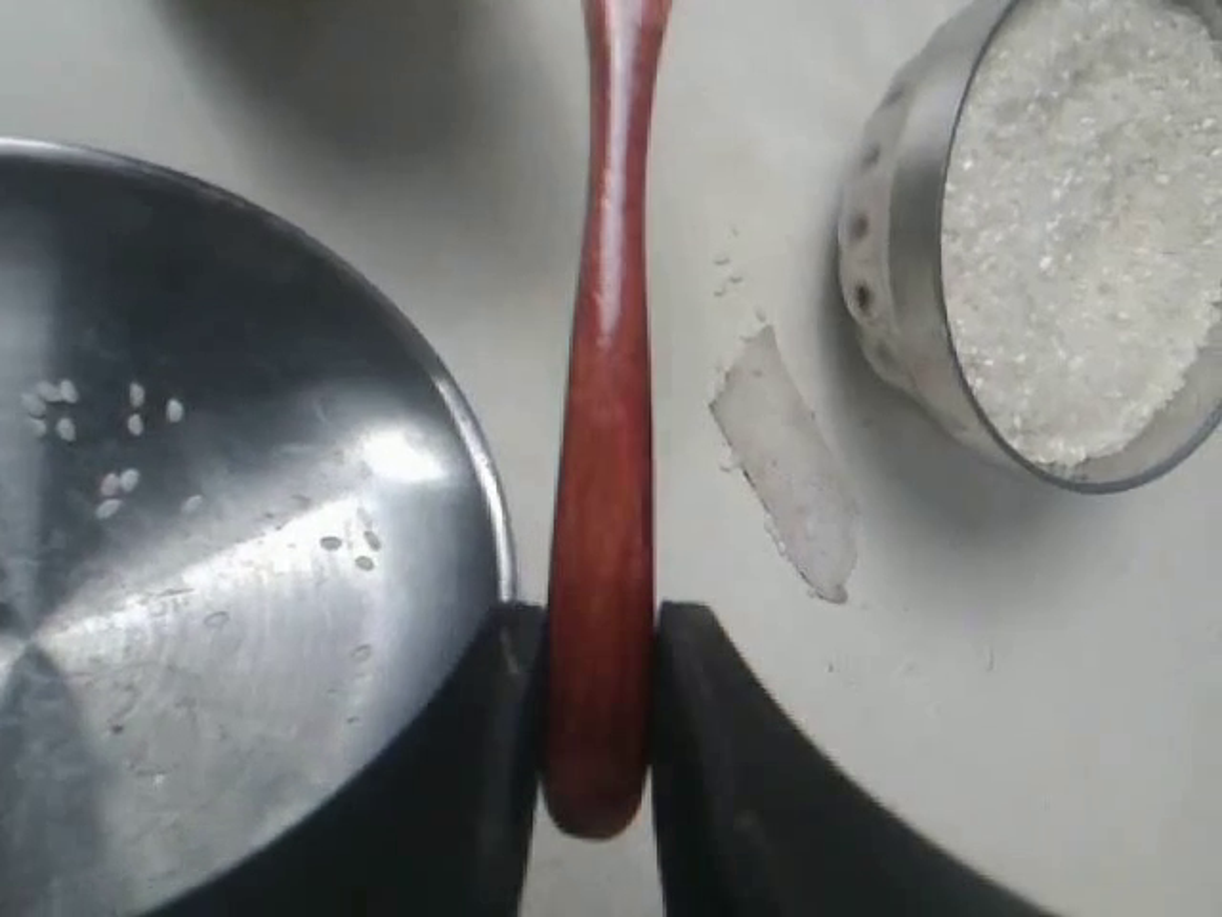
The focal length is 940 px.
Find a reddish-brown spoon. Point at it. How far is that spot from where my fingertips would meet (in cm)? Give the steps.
Where the fingertips would meet: at (603, 670), depth ≈ 12.0 cm
Reddish-brown spoon: at (600, 602), depth ≈ 11.0 cm
Forward = object depth - fingertip depth = 11.0 - 12.0 = -1.0 cm
Right of the fingertips ≈ 0.0 cm
Down from the fingertips ≈ -1.1 cm
Distance = √(forward² + right² + down²) = √((-1.0)² + 0.0² + (-1.1)²) = 1.5 cm
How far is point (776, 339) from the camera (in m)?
0.274
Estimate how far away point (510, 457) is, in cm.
24.0
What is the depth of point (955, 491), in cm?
31.6
